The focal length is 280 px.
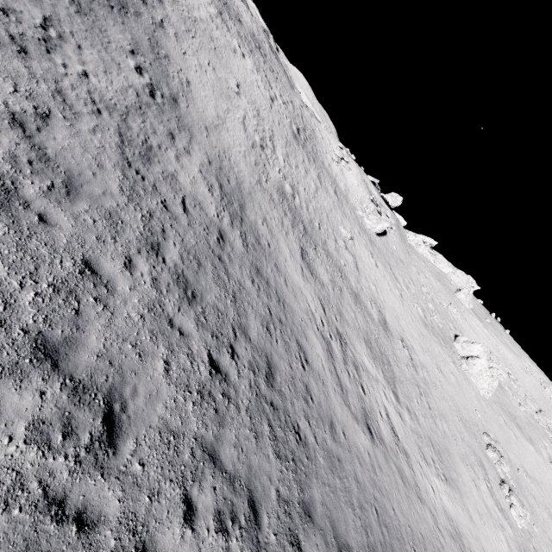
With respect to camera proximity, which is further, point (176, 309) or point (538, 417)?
point (538, 417)

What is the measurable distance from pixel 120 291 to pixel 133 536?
4.78m

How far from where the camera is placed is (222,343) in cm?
884

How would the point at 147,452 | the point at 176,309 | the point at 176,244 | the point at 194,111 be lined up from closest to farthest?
the point at 147,452 → the point at 176,309 → the point at 176,244 → the point at 194,111

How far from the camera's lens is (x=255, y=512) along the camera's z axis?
6.76 m

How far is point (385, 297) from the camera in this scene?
28656 mm

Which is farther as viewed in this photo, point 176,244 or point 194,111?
point 194,111

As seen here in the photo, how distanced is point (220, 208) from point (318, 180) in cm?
2047

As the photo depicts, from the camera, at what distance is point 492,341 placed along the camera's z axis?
4447 cm

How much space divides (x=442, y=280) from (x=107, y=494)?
5815 cm

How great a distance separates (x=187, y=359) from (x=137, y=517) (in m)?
3.26

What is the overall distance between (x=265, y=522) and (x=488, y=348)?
47419 mm

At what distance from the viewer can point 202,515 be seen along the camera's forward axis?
18.8 feet

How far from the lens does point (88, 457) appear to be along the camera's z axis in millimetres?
4719

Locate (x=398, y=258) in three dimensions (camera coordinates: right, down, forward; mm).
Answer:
(17936, -2599, 40562)

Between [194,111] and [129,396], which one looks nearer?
[129,396]

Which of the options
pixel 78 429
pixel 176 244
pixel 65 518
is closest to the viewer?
pixel 65 518

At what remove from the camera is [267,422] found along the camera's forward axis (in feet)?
28.5

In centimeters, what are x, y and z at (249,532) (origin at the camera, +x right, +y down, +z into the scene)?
(-61, 593, 638)

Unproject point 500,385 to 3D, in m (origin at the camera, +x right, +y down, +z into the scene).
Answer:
(29.18, 14.28, 35.84)

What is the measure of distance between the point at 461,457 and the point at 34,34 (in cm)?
3294

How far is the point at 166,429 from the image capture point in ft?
19.8

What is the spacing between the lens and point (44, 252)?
580cm
